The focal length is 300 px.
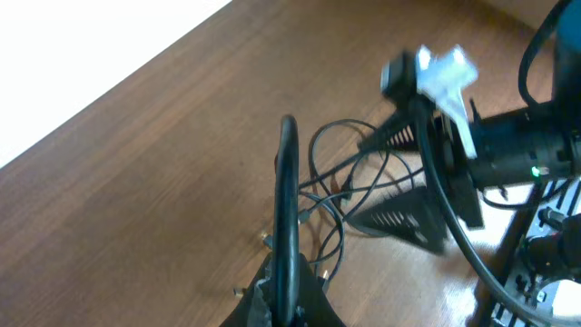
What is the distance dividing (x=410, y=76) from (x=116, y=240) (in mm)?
469

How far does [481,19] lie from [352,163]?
1.780 feet

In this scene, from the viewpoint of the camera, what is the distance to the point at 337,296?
1.472 feet

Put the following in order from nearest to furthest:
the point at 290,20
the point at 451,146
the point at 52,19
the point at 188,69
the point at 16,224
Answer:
the point at 451,146, the point at 52,19, the point at 16,224, the point at 188,69, the point at 290,20

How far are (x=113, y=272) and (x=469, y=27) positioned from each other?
89.7 cm

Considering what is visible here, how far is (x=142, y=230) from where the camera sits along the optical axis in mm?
462

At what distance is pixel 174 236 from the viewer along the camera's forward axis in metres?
0.462

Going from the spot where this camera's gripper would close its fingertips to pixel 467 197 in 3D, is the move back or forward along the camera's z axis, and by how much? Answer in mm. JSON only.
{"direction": "forward", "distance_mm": 118}

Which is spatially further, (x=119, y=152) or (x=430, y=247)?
(x=119, y=152)

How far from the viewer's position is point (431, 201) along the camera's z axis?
202 millimetres

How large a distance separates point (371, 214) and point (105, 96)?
541 mm

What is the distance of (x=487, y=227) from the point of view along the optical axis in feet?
1.689

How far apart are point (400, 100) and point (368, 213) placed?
9.6cm

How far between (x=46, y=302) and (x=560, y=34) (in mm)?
614

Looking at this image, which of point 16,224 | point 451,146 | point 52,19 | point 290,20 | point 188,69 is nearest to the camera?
point 451,146

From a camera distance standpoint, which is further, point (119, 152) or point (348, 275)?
point (119, 152)

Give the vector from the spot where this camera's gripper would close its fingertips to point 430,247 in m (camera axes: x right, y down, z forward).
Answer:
(0.110, 0.031, 0.133)

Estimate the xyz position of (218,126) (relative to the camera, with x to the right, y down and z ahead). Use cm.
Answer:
(-13.5, -6.9, 54.5)

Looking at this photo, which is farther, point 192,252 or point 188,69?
point 188,69

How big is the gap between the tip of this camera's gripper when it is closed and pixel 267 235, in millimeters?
387

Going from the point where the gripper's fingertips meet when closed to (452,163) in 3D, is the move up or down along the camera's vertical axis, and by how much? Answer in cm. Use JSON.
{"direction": "up", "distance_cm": 3.4}

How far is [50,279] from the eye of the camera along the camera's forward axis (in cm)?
42.5

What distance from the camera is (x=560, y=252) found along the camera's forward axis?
1.338 ft

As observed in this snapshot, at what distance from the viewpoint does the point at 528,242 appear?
1.559ft

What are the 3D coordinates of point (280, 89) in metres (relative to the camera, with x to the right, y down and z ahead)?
(-0.021, -0.149, 0.589)

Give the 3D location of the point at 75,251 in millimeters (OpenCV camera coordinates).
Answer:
(-327, 132, 442)

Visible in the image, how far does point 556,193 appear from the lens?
1.742 feet
